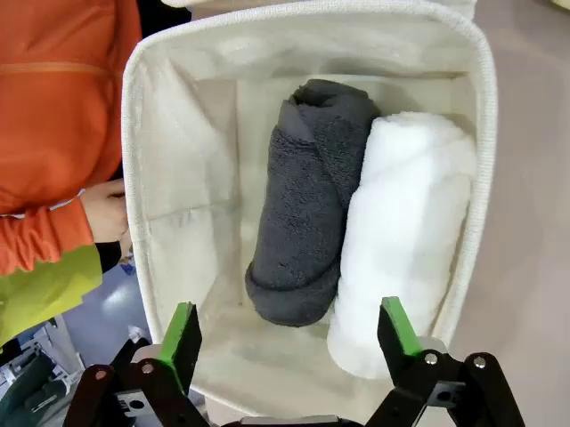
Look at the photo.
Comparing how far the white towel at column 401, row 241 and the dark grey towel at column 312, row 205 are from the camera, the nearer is the white towel.
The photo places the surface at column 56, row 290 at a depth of 111.8 centimetres.
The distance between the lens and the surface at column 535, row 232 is 22.0 centimetres.
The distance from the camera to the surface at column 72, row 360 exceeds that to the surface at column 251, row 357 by 229.2 centimetres.
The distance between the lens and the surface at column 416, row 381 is 8.3 centimetres.
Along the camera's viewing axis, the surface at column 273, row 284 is 25.3 centimetres out.
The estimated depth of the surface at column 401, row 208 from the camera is 18.2 centimetres.
